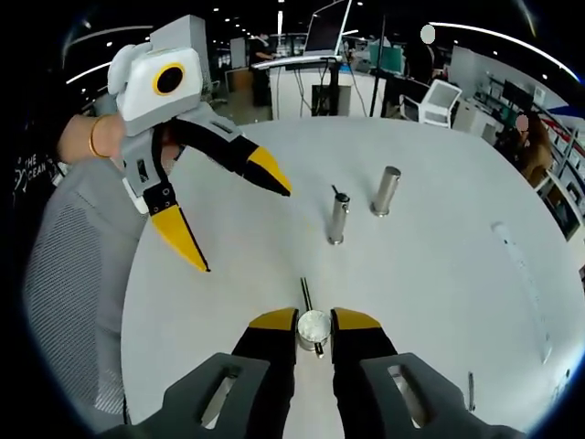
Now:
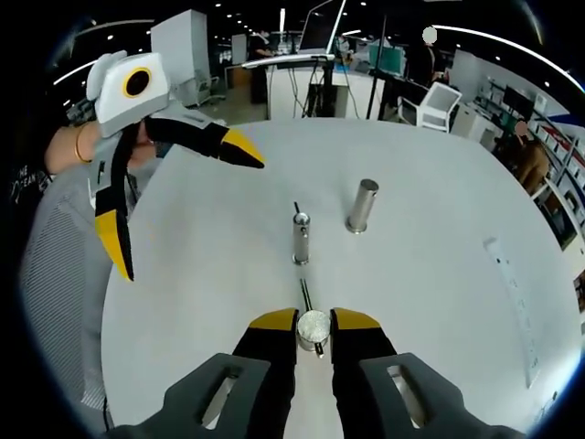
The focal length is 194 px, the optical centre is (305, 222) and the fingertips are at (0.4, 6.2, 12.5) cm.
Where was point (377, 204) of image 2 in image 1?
[395, 191]
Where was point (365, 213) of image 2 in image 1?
[388, 197]
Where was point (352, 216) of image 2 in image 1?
[376, 200]
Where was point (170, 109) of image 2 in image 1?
[199, 111]
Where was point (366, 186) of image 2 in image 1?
[390, 171]
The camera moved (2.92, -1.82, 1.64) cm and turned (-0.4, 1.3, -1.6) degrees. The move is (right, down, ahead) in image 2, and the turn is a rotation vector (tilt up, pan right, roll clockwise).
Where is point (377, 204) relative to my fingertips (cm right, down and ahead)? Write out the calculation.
Same point in image 1: (395, 191)
Lens distortion: too large to triangulate
Depth ~ 25.3 cm
Right of the camera ~ 10.0 cm
Down from the camera ~ -2.5 cm
From the fingertips = (right, down, depth) - fingertips = (10.0, -2.5, 25.3) - (0.4, 6.2, 12.5) = (9.6, -8.7, 12.8) cm
Between the fingers? no
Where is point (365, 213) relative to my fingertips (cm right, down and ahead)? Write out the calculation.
Same point in image 1: (388, 197)
Lens distortion: too large to triangulate
Depth ~ 19.8 cm
Right of the camera ~ 6.4 cm
Down from the camera ~ -1.0 cm
From the fingertips = (right, down, depth) - fingertips = (6.4, -1.0, 19.8) - (0.4, 6.2, 12.5) = (6.0, -7.2, 7.3) cm
Between the fingers? no
